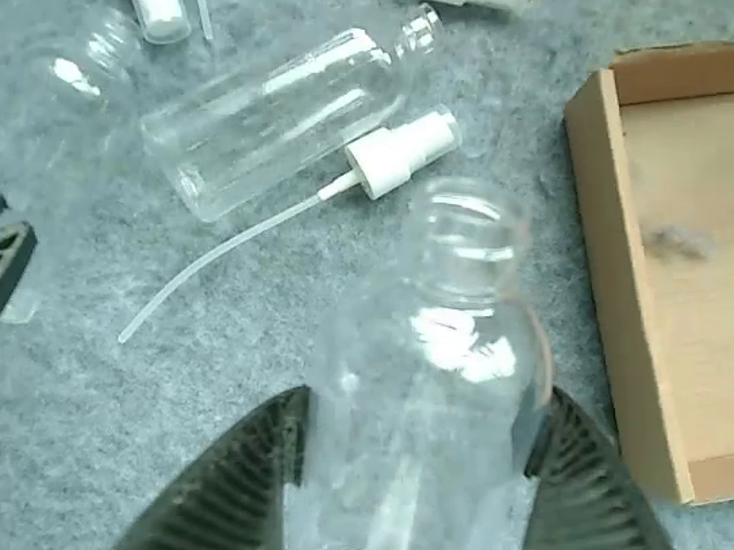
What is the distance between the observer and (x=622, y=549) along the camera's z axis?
81 millimetres

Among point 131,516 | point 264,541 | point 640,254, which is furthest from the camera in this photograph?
point 131,516

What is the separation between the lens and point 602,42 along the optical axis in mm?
252

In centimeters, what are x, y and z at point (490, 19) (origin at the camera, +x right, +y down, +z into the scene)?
(5.1, -10.5, 25.2)

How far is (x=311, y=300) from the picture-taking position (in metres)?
0.240

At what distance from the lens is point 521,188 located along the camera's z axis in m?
0.246

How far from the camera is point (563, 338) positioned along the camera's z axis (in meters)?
0.240

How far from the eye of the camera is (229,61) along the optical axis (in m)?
0.248

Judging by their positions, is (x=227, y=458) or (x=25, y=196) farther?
(x=25, y=196)

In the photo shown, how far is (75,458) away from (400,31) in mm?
207

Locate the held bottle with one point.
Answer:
(462, 269)

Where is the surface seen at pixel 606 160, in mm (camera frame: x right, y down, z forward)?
(84, -41, 211)

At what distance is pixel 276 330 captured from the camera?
238mm

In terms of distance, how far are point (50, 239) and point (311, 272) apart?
0.321ft

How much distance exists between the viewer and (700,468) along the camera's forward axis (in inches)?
8.80

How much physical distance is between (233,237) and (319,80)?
72 millimetres

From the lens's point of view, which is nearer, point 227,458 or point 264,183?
point 227,458

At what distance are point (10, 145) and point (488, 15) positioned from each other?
0.194 meters
